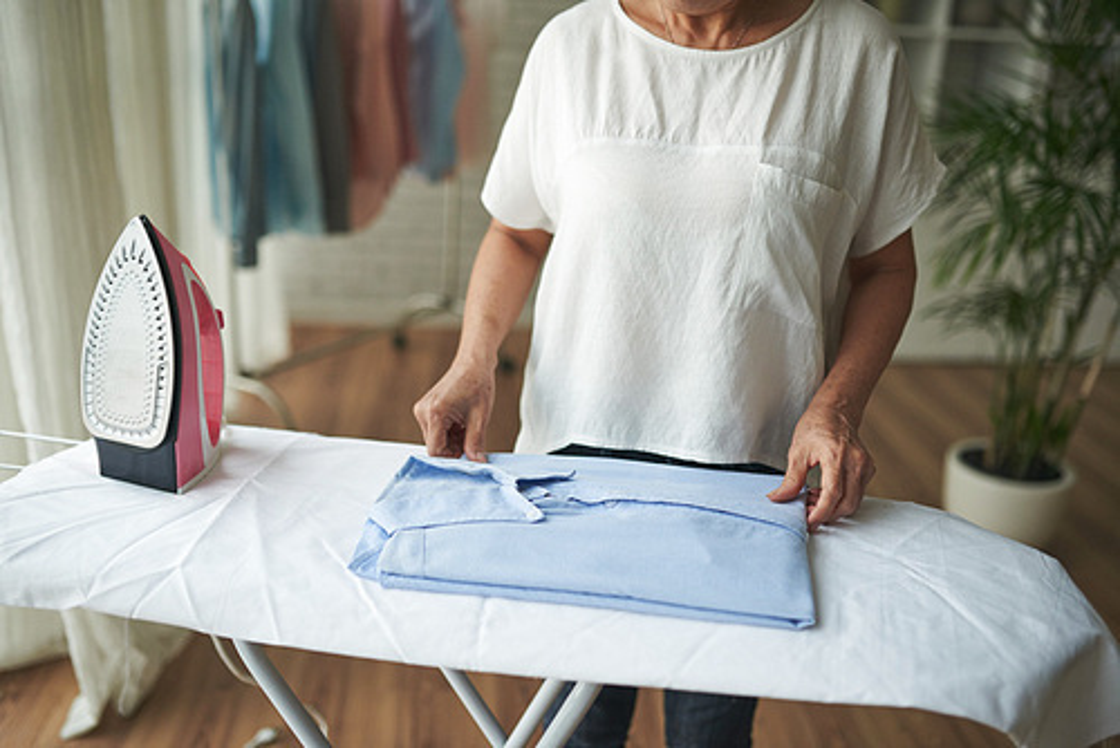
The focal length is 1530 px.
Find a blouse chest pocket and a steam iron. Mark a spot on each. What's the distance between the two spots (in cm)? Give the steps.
Blouse chest pocket: pixel (796, 229), depth ≈ 151.5 cm
Steam iron: pixel (153, 366), depth ≈ 143.5 cm
Offset across the image ≈ 63.1 cm
Depth offset = 151.5 - 143.5 = 8.0 cm
Distance = √(offset across the image² + depth offset²) = √(63.1² + 8.0²) = 63.6 cm
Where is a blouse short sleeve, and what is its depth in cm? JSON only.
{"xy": [897, 166], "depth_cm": 154.2}
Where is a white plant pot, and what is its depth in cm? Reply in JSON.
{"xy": [1004, 498], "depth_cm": 297.0}
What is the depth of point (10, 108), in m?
2.007
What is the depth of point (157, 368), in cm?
143.4
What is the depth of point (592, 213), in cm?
154.1
